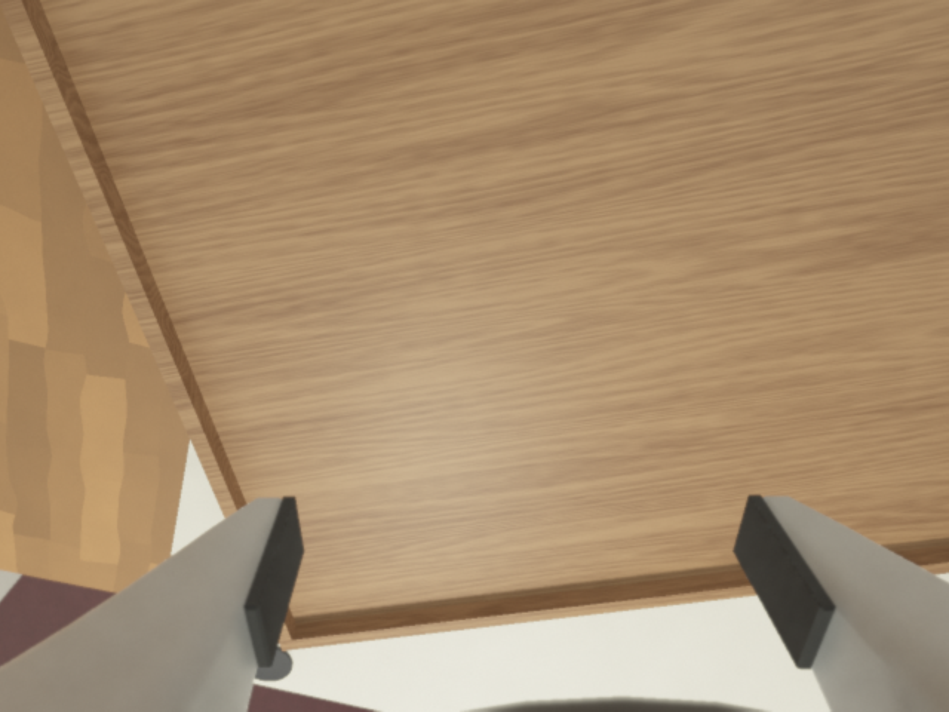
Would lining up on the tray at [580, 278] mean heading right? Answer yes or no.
Yes.
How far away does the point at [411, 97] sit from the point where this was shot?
176 millimetres.
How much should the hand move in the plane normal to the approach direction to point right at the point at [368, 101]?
37 millimetres to the left, 62 millimetres up.
